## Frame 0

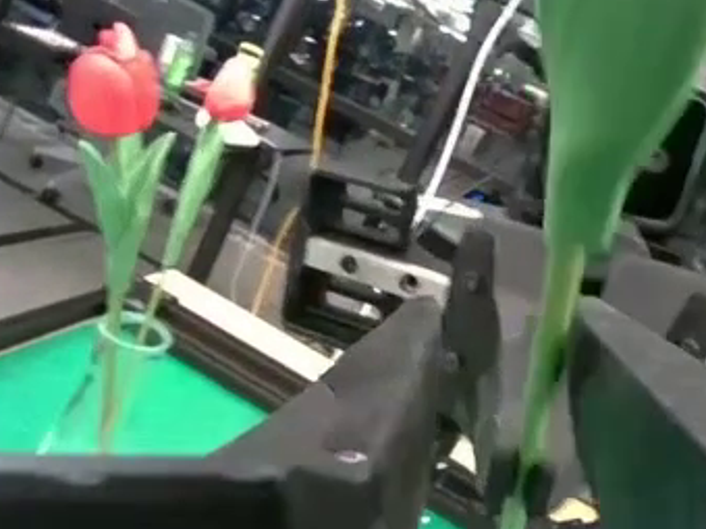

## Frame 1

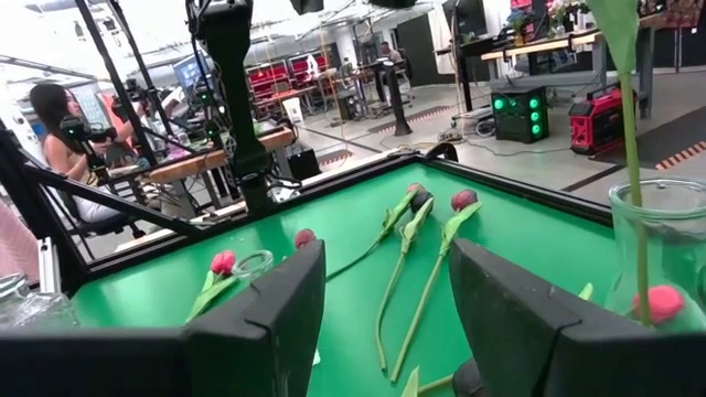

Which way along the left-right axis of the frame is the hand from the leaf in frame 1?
left
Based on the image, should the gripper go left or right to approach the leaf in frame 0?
left
